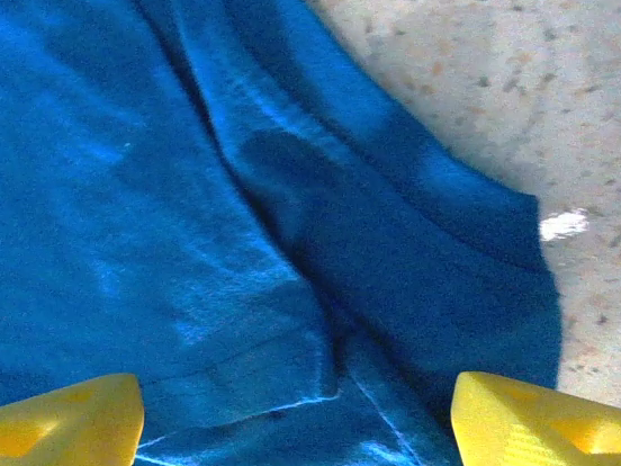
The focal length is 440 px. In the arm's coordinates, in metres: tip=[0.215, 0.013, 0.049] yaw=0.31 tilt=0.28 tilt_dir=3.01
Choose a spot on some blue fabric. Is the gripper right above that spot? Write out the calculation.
Blue fabric: at (181, 198)
Where the gripper would land: (322, 324)
Error right in the image ~ -0.042 m
Error up in the image ~ 0.031 m
Image right, in the arm's axes = (cos(yaw), sin(yaw)) = (cos(0.31), sin(0.31)) = (0.952, 0.305)
Image up, in the arm's axes = (-sin(yaw), cos(yaw)) = (-0.305, 0.952)
Move = error right * image right + error up * image up = -0.042 * (0.952, 0.305) + 0.031 * (-0.305, 0.952) = (-0.049, 0.017) m
New position = tip + move = (0.215, 0.013) + (-0.049, 0.017) = (0.166, 0.030) m
Distance to move = sqrt((-0.049)**2 + 0.017**2) = 0.052 m
Lined up (within 0.02 m)? 0.052 >= 0.02, so no
